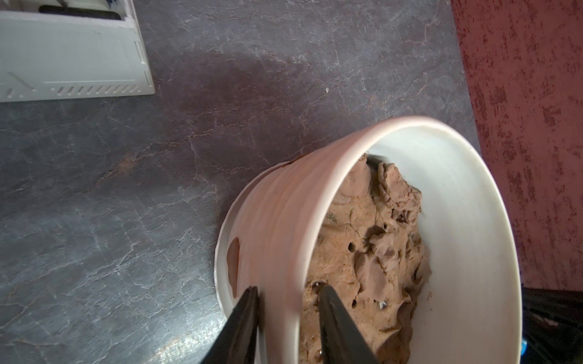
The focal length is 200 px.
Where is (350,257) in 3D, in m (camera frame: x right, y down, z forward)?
(0.050, 0.058, 0.167)

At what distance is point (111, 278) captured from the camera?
184mm

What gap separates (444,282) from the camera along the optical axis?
198 millimetres

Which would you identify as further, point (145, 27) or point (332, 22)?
point (332, 22)

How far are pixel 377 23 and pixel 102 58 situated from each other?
0.43m

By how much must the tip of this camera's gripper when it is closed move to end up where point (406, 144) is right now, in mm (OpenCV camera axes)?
(91, -77, 64)

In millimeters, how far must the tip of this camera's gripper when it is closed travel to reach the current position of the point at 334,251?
75

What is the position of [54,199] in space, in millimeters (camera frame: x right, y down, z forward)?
(-199, 15, 173)

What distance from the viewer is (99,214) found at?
0.607 ft

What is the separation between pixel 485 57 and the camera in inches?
21.06

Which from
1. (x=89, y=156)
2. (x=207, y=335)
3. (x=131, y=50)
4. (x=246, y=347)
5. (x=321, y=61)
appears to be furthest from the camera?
(x=321, y=61)

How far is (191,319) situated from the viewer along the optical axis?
208 millimetres

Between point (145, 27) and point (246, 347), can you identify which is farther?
point (145, 27)

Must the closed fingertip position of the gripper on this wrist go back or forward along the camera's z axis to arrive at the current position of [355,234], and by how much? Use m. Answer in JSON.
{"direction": "forward", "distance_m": 0.080}

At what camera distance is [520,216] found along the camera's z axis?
20.65 inches

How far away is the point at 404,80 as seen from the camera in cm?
40.7

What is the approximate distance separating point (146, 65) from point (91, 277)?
7.00 inches

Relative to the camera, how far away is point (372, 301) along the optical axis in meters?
0.17

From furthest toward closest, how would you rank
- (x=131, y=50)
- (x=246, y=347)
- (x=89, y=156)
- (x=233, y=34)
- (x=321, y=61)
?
(x=321, y=61) → (x=233, y=34) → (x=89, y=156) → (x=131, y=50) → (x=246, y=347)

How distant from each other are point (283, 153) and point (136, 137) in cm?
16.0

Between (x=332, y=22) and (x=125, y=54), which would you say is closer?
(x=125, y=54)

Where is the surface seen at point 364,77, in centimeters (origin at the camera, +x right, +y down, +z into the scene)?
(13.2, -16.9, 35.7)

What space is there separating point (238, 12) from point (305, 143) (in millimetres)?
180

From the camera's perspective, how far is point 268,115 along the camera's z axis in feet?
0.88

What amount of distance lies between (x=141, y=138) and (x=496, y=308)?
34.6 centimetres

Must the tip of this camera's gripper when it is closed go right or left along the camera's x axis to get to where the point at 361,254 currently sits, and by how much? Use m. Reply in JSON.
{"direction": "right", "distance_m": 0.061}

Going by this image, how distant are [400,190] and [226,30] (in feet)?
0.88
